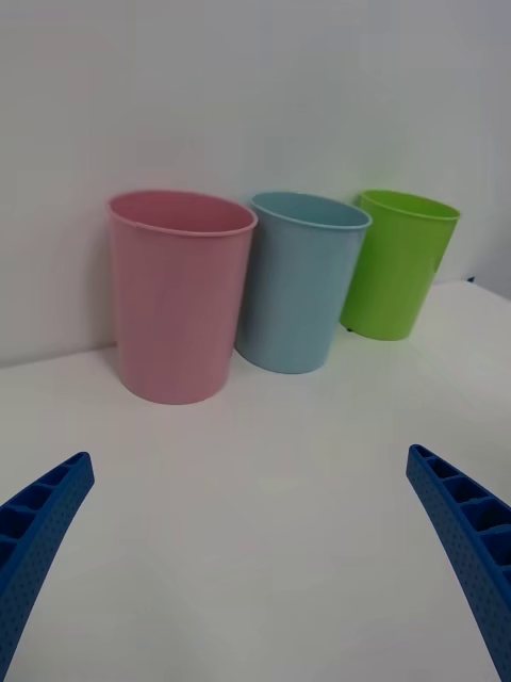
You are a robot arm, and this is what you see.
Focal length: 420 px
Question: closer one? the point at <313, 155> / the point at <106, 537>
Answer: the point at <106, 537>

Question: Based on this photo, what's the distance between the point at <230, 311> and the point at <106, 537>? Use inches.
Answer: ~10.5 inches

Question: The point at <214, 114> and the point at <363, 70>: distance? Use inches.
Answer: ~9.7 inches

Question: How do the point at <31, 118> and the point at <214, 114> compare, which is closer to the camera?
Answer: the point at <31, 118>

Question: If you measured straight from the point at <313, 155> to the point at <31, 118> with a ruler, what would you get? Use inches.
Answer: ~14.9 inches

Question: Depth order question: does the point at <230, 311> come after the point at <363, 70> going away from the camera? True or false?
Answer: false

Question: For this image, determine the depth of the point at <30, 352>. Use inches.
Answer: ~21.7 inches

